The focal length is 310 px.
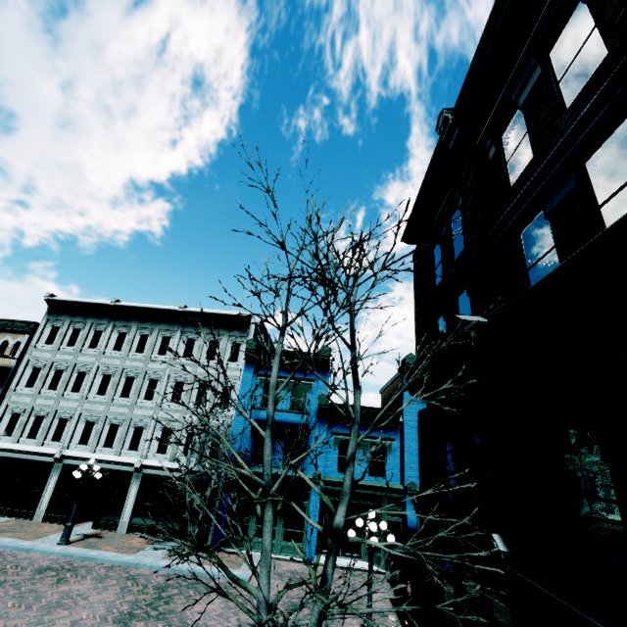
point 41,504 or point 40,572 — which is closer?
point 40,572

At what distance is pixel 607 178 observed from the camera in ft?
15.2

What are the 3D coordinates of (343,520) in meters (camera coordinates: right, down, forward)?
(0.53, 3.65, 5.52)

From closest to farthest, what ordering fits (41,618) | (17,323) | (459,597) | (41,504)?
(459,597) → (41,618) → (41,504) → (17,323)

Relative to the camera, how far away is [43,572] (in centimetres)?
1226

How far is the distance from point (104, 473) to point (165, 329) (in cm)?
972

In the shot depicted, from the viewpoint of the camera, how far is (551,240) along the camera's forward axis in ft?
18.9

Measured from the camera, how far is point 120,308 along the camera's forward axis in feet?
73.5

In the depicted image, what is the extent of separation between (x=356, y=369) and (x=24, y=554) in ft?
59.0

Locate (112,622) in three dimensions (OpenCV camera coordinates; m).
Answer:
(-6.17, 9.47, 9.61)

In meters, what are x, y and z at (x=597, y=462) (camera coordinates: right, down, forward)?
(4.00, 2.11, 4.42)

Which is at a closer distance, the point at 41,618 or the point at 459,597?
the point at 459,597

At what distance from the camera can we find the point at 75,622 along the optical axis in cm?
942

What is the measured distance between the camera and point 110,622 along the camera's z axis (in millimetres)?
9594

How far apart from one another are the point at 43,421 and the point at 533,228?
2690 cm

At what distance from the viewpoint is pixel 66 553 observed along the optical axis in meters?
13.9

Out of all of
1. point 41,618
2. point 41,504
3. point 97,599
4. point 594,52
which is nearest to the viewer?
point 594,52

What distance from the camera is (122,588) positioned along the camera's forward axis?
11.7 metres

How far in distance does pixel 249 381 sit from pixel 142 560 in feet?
31.6

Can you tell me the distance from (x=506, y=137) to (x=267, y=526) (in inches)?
398

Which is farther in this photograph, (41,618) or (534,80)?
(41,618)

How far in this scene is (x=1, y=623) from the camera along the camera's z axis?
9.00 metres

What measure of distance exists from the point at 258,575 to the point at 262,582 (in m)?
0.27
